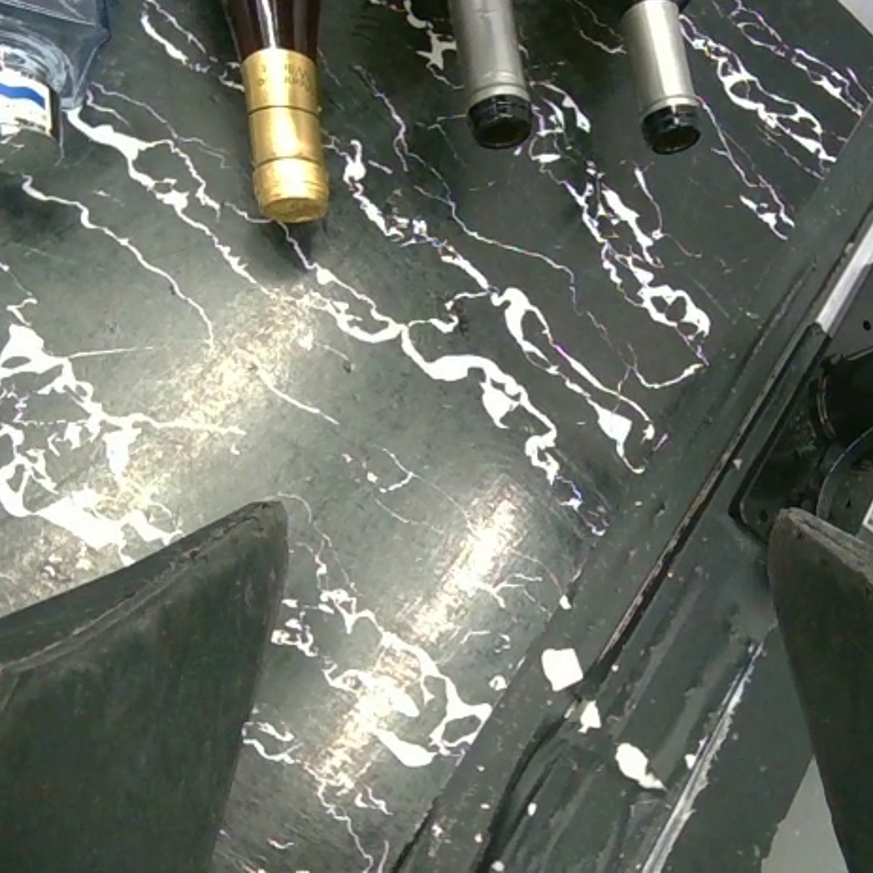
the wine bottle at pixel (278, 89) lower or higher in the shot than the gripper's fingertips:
higher
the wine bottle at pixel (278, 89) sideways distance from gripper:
left 10.1 cm
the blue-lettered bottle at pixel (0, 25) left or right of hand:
left
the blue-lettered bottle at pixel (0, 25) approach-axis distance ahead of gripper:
19.2 cm
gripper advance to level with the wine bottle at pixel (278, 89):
22.8 cm
